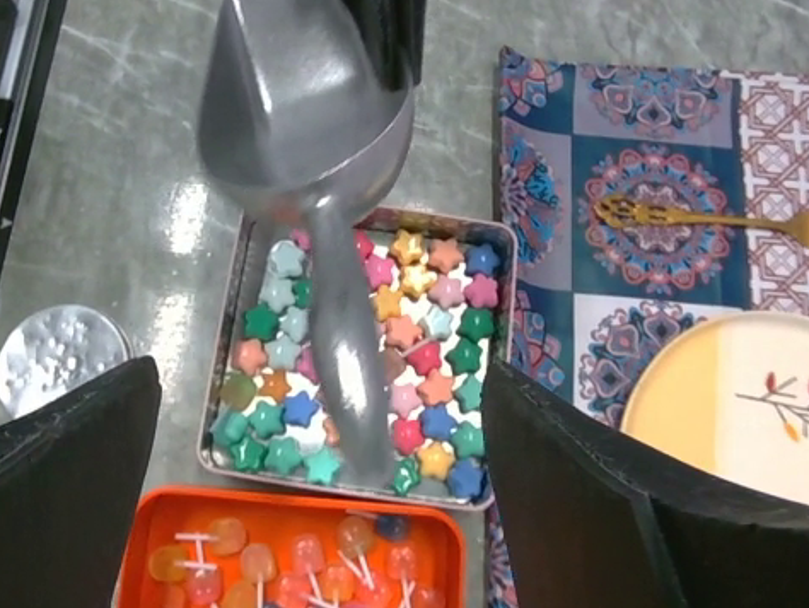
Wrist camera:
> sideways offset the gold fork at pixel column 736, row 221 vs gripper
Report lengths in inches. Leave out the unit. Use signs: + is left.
-11.0
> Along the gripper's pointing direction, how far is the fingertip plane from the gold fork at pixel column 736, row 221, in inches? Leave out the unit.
10.0
